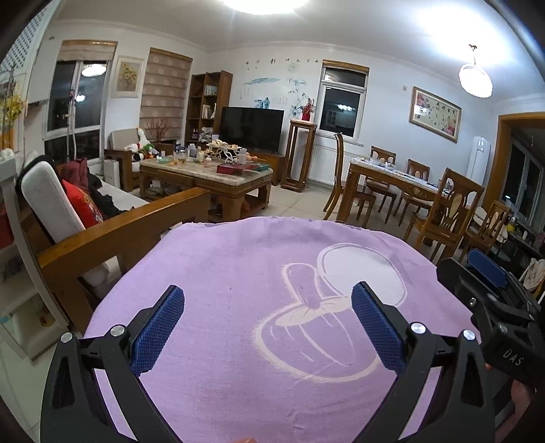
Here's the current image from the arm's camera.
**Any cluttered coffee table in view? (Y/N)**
Y

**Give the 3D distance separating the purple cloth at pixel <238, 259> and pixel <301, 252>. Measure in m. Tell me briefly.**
They're about 0.11 m apart.

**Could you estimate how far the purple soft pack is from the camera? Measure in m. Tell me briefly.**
I'd need a view that shows the purple soft pack, and this one doesn't.

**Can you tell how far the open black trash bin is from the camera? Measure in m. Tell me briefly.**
This photo doesn't show any open black trash bin.

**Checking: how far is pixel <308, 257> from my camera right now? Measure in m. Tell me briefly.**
Its depth is about 0.34 m.

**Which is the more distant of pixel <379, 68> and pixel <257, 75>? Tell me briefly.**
I think pixel <257, 75>.

